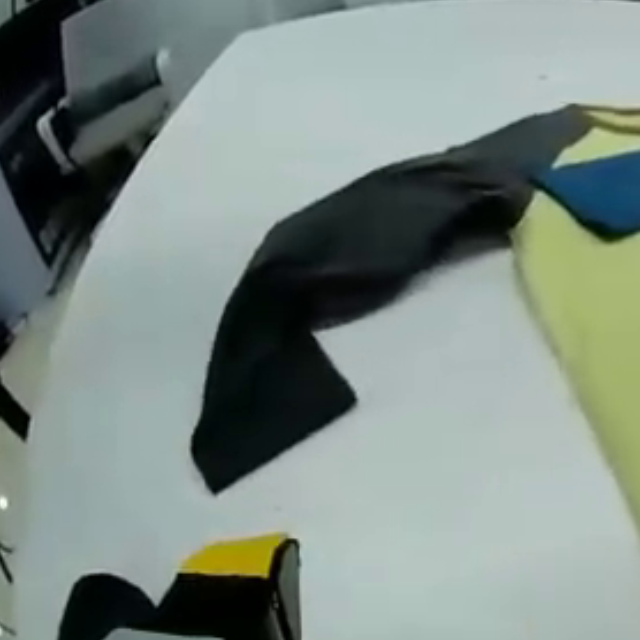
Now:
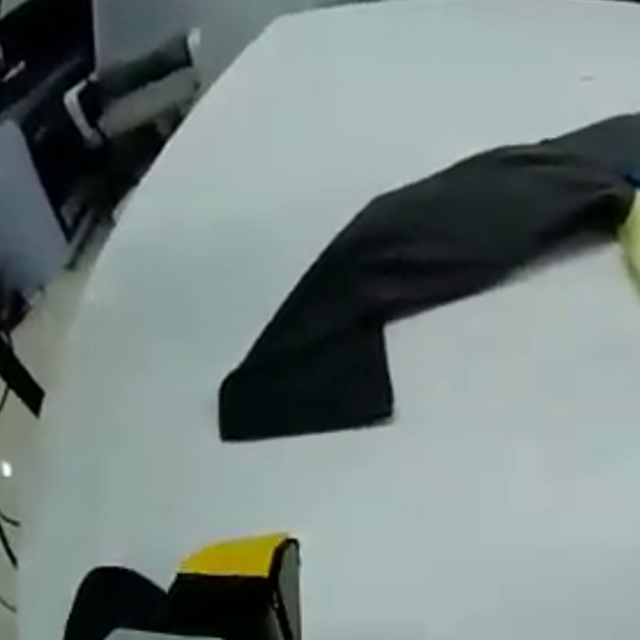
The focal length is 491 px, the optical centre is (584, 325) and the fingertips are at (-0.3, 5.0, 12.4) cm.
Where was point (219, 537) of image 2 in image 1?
[217, 538]
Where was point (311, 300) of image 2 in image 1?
[247, 321]
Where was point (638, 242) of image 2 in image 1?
[529, 245]
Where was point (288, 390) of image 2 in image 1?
[245, 407]
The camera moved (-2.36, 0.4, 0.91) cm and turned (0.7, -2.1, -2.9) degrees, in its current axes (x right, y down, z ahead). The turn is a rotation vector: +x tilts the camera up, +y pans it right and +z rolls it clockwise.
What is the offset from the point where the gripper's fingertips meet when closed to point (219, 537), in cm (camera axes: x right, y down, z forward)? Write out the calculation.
Match in image 1: (217, 538)
Lens distortion: too large to triangulate
Depth ≈ 15.0 cm
Right of the camera ≈ -15.4 cm
Down from the camera ≈ 9.0 cm
Offset = (right, down, depth) - fingertips = (-15.4, 9.0, 15.0) - (-0.3, 5.0, 12.4) = (-15.1, 4.0, 2.6) cm
If I closed now, would that point be between the fingertips? no
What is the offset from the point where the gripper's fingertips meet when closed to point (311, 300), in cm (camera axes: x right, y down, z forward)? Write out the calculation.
Match in image 1: (247, 321)
Lens distortion: too large to triangulate
Depth ≈ 23.0 cm
Right of the camera ≈ -14.4 cm
Down from the camera ≈ -1.3 cm
Offset = (right, down, depth) - fingertips = (-14.4, -1.3, 23.0) - (-0.3, 5.0, 12.4) = (-14.1, -6.3, 10.6) cm
If I closed now, would that point be between the fingertips? no
